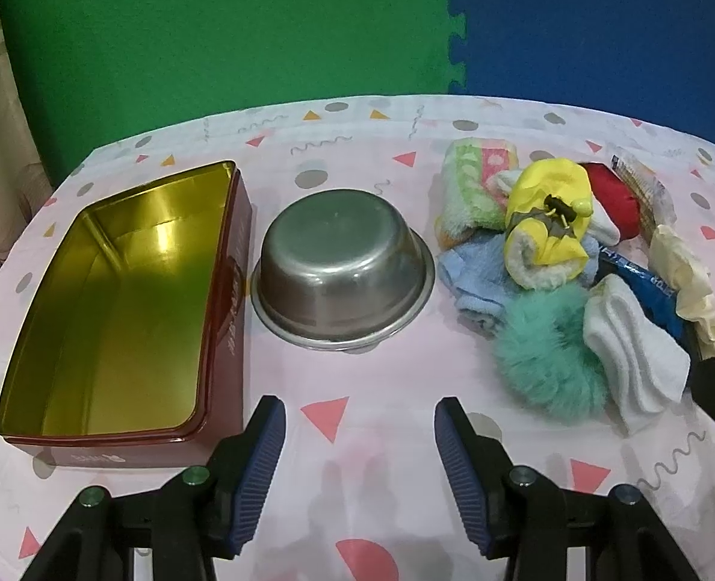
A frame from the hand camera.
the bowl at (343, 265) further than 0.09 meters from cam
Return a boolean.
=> true
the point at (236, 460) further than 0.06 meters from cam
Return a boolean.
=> true
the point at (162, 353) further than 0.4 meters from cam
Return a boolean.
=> false
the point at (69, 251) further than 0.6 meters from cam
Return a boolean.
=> false
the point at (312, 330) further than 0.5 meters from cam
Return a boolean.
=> false
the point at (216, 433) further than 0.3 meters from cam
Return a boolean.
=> false
